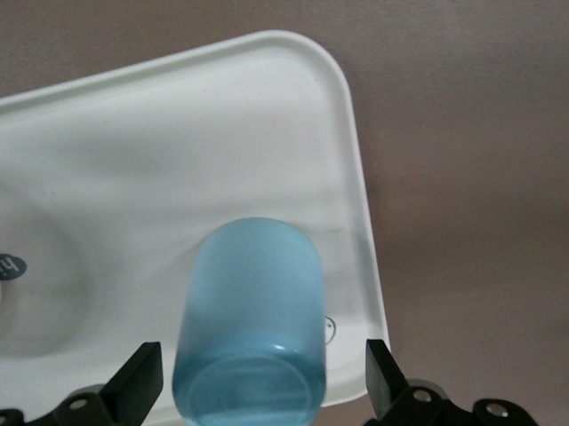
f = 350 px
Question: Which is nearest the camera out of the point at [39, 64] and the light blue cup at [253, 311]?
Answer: the light blue cup at [253, 311]

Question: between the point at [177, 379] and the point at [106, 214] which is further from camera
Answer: the point at [106, 214]

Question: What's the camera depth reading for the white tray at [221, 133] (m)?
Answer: 0.169 m

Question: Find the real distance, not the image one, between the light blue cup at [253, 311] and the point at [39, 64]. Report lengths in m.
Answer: 0.147 m

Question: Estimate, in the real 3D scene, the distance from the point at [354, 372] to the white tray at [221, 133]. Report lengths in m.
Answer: 0.175 m

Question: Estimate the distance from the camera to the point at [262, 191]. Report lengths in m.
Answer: 0.181 m

